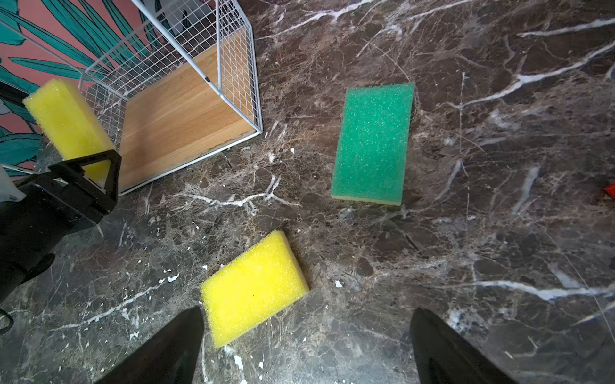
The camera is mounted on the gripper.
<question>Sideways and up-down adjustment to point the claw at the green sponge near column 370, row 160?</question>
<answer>Right by 6.7 centimetres / up by 2.3 centimetres</answer>
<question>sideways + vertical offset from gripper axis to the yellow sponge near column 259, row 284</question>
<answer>Left by 4.5 centimetres / down by 8.7 centimetres</answer>
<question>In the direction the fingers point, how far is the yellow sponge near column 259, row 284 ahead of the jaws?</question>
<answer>Approximately 10.1 centimetres</answer>
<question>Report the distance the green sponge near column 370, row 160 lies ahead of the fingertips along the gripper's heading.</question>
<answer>Approximately 14.4 centimetres</answer>
